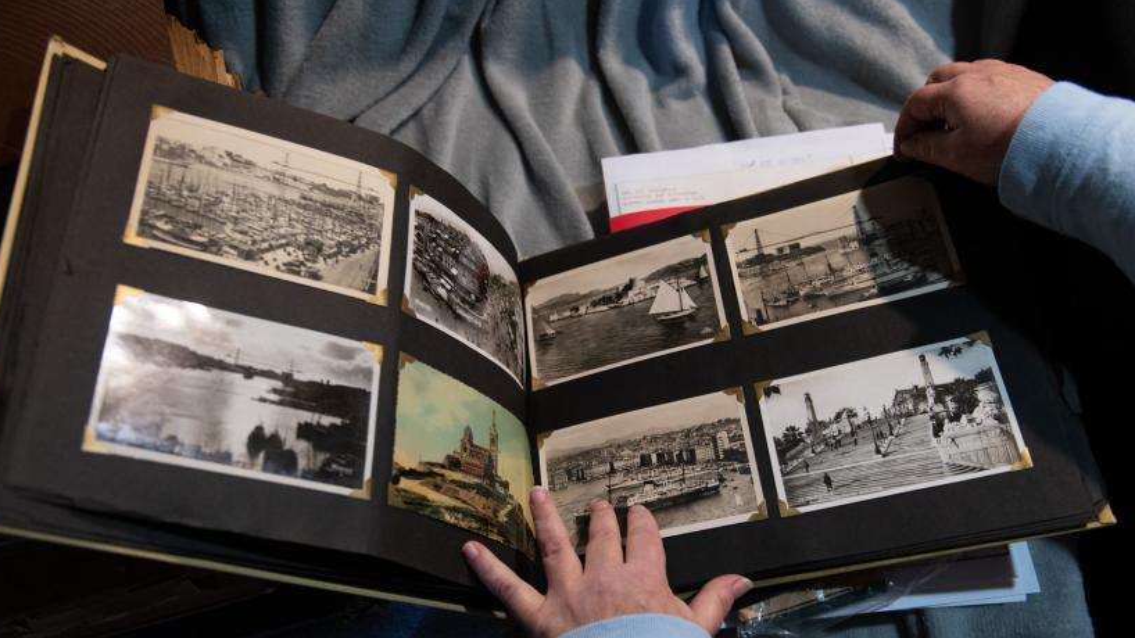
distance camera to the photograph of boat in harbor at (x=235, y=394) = 48.3 cm
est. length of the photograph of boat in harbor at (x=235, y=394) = 13.4 cm
